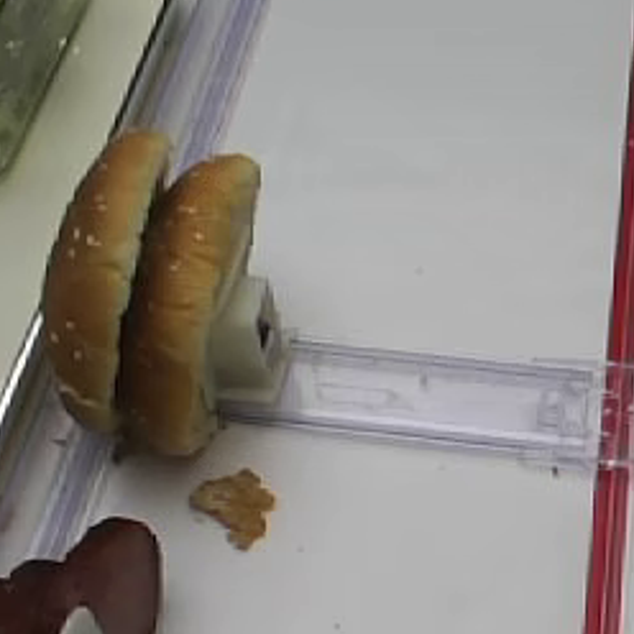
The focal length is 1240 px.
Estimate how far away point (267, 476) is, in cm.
38.7
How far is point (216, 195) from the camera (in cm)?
34.8
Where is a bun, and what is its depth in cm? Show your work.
Position in the image: (95, 251)
Endpoints: (70, 413), (122, 131)
Size in pixels = √((122 − 70)² + (413 − 131)²) = 287 px
Real size ≈ 7.8 cm
Distance from the camera = focal length × real size ÷ size in pixels = 1240 × 7.8 ÷ 287 = 33.7 cm
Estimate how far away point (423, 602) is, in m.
0.363
